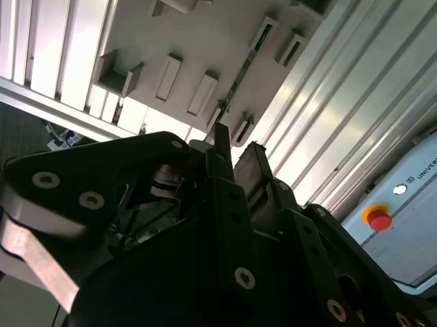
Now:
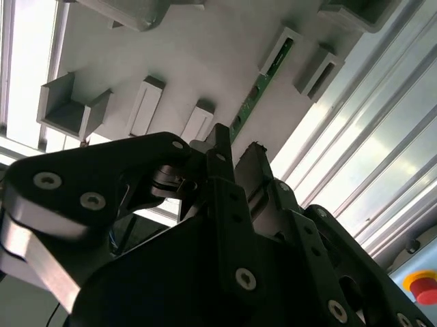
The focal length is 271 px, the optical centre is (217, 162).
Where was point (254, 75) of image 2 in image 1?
[246, 52]
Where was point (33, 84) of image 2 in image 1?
[85, 60]
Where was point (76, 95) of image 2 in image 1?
[117, 67]
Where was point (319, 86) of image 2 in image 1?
[290, 58]
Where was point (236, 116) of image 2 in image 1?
[233, 83]
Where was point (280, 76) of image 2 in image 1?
[265, 52]
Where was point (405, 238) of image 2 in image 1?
[365, 184]
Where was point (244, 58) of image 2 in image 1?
[239, 39]
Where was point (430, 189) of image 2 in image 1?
[381, 141]
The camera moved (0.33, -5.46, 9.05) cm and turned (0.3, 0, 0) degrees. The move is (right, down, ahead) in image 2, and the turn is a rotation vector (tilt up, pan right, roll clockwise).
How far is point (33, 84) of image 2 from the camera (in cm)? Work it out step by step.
In image 1: (85, 60)
Lens distortion: small
With the camera's turn undone = (85, 60) rotated by (-0.3, 0, 0) degrees = (85, 62)
Shift in x = 85 − 33 = 52 px
Pixels from centre = 85 − 217 = -132 px
Depth = (focal length × move right − pixels from centre × move ahead) ÷ shift = (271 × 0.33 − (-132) × 9.05) ÷ 52 = (89.43 − (-1194.6)) ÷ 52 = 1284.03 ÷ 52 = 24.7 cm
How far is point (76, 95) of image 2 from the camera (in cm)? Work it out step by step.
In image 1: (117, 67)
Lens distortion: small
With the camera's turn undone = (117, 67) rotated by (-0.3, 0, 0) degrees = (117, 69)
Shift in x = 117 − 76 = 41 px
Pixels from centre = 117 − 217 = -100 px
Depth = (focal length × move right − pixels from centre × move ahead) ÷ shift = (271 × 0.33 − (-100) × 9.05) ÷ 41 = (89.43 − (-905)) ÷ 41 = 994.43 ÷ 41 = 24.3 cm
